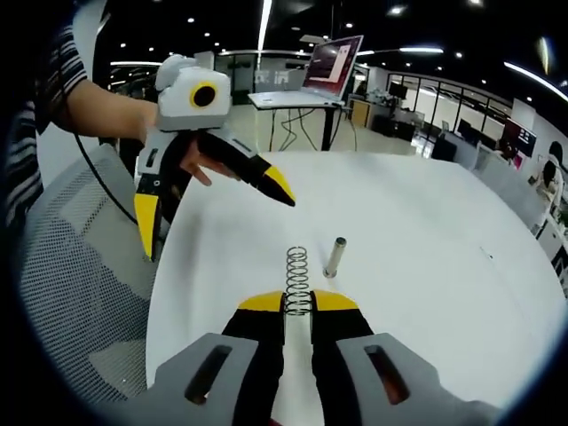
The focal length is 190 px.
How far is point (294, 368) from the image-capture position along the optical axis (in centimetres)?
12.6

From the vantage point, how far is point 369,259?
0.770 feet

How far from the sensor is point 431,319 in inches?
5.98

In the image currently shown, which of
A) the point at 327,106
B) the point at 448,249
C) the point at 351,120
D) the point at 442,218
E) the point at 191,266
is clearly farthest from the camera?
the point at 351,120

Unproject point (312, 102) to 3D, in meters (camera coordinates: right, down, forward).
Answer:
(0.062, -0.311, 0.476)

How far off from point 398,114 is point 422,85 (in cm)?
167.0

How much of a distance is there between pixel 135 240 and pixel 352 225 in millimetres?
331

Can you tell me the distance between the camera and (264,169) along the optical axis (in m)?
0.20

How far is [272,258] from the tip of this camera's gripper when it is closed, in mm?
110

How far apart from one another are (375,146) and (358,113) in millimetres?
1774

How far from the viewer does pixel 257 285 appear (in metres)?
0.20

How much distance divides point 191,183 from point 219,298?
28.8 cm

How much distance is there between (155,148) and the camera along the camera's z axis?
135mm

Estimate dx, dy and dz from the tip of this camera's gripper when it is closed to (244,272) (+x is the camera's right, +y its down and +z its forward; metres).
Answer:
(-0.060, 0.012, 0.087)

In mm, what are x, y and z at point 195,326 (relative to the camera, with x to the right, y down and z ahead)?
(-99, 120, 149)

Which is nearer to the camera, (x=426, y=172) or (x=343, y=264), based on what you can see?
(x=343, y=264)

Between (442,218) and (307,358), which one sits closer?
(307,358)

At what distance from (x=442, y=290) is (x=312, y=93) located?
0.72m

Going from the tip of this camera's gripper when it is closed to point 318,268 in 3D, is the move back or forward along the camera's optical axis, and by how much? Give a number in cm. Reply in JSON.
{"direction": "forward", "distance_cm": 9.7}

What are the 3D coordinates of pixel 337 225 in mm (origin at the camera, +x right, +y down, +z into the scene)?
(73, 24, 287)

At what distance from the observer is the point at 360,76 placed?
4.49 meters

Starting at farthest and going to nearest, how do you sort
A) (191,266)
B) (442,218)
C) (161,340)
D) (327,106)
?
(327,106)
(442,218)
(191,266)
(161,340)

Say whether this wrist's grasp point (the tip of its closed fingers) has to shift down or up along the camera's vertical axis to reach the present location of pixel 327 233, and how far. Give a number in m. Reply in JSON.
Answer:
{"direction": "up", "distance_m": 0.027}

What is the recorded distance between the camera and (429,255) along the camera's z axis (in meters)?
0.24

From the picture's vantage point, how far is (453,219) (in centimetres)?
31.6

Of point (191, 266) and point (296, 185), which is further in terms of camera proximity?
point (296, 185)

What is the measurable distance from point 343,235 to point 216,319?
0.20 m
